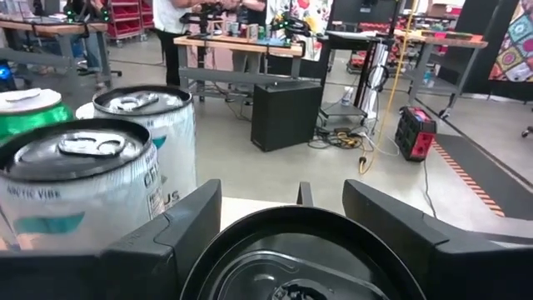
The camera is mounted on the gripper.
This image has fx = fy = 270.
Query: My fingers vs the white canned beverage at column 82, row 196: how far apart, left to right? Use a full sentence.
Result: Taken left-right from the claw, the white canned beverage at column 82, row 196 is located 75 mm left.
